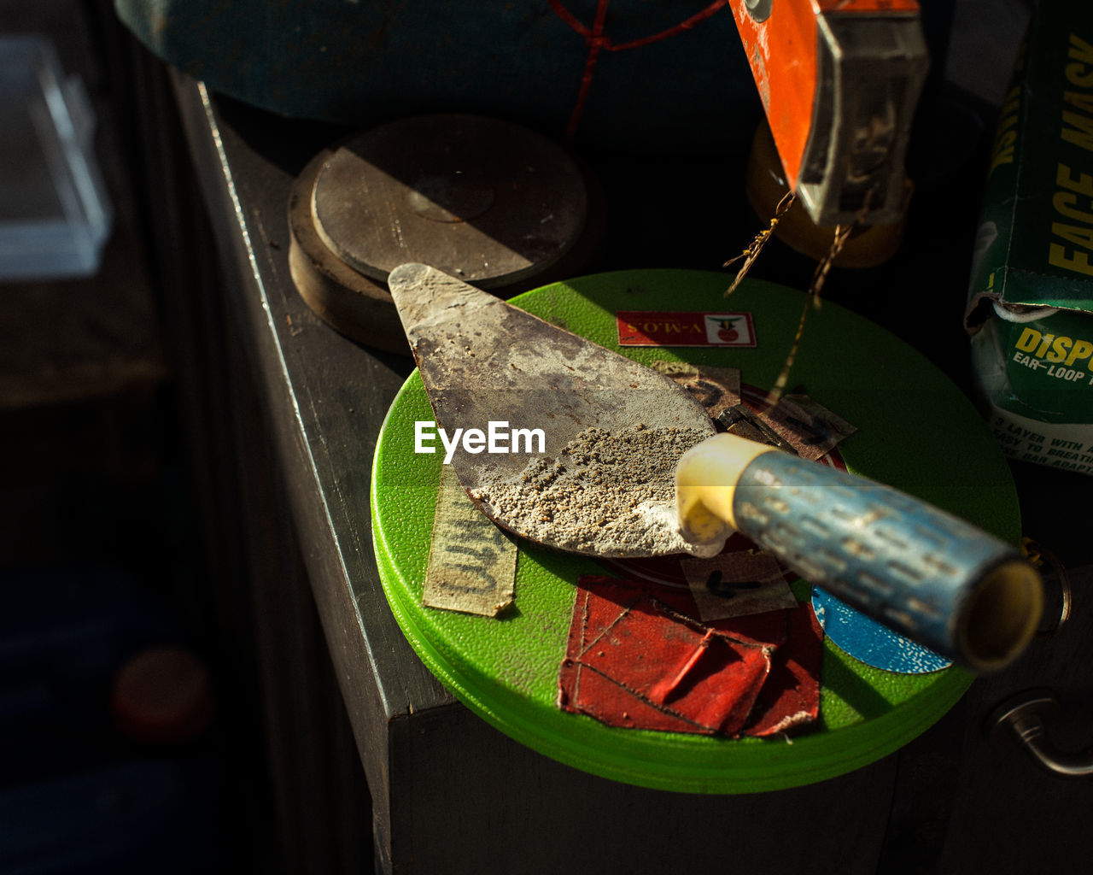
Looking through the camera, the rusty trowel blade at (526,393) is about 27.3 inches away.
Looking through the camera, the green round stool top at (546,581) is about 25.9 inches away.
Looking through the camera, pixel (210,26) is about 32.6 inches away.
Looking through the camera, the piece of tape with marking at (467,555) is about 26.0 inches away.
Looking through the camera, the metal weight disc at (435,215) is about 31.3 inches away.
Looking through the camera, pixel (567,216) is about 31.5 inches away.
